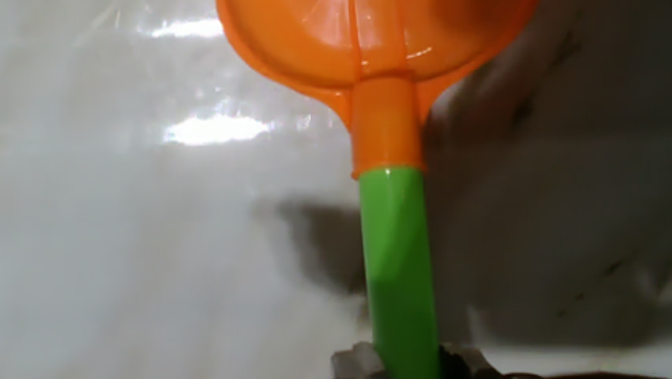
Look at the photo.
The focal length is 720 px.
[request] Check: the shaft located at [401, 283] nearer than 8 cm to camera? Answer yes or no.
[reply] No
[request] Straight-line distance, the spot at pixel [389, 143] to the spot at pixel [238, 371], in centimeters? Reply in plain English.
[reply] The segment joining the spot at pixel [389, 143] and the spot at pixel [238, 371] has a length of 16.4 cm.
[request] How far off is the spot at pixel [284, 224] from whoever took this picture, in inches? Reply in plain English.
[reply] Seen from the camera, the spot at pixel [284, 224] lies at a depth of 11.7 in.
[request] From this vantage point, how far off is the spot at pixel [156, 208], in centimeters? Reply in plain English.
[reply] The spot at pixel [156, 208] has a depth from the camera of 29.5 cm.
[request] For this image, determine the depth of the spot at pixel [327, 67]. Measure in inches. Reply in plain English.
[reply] The spot at pixel [327, 67] lies at roughly 7.8 in from the camera.
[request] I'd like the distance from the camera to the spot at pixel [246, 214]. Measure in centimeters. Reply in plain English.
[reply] From where the picture was taken, the spot at pixel [246, 214] is about 29.6 cm away.
